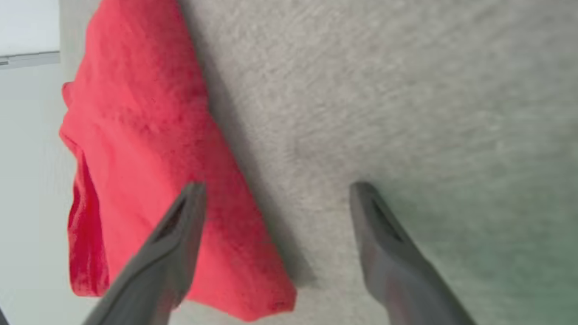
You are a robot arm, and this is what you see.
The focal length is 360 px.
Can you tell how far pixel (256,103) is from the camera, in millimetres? 142
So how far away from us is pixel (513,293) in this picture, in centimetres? 8.8
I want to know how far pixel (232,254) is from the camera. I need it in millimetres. 147
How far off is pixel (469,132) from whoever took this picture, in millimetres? 84
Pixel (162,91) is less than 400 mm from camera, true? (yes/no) yes
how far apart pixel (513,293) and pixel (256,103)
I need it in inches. 4.0
